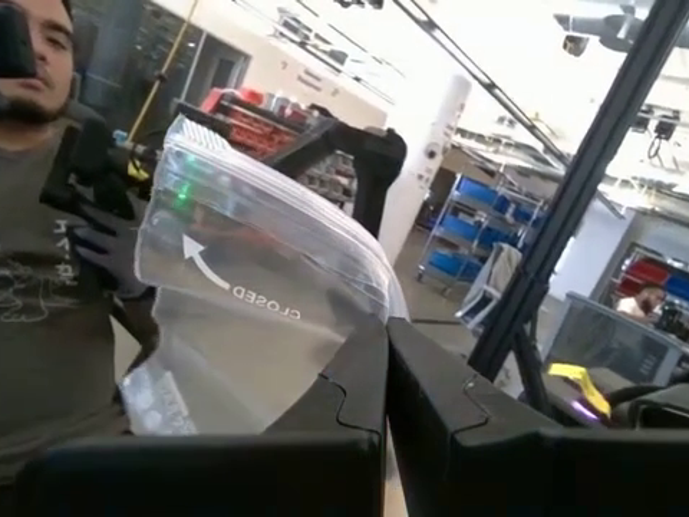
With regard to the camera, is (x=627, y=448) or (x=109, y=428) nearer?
(x=627, y=448)

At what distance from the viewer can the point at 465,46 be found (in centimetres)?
460.1

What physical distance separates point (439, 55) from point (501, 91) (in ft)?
2.554

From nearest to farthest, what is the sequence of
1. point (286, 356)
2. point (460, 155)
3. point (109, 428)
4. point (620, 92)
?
point (286, 356)
point (620, 92)
point (109, 428)
point (460, 155)

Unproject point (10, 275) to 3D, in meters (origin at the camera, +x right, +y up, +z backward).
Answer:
(-0.449, -0.022, -0.621)

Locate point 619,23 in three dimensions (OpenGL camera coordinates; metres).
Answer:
(1.958, 1.672, -3.295)

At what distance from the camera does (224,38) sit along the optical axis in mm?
4066

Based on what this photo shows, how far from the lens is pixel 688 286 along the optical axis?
14.103 feet

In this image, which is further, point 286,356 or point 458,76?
point 458,76

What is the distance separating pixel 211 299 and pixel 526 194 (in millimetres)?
5371

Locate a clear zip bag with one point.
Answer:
(246, 287)

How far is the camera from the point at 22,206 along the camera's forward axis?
67.0cm

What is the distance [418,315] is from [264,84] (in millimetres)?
2593

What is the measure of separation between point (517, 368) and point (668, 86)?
4.624 metres

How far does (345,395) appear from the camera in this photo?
6.8cm

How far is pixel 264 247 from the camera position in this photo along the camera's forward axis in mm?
127

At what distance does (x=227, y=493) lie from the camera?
36 mm

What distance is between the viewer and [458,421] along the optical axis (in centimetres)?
6.2
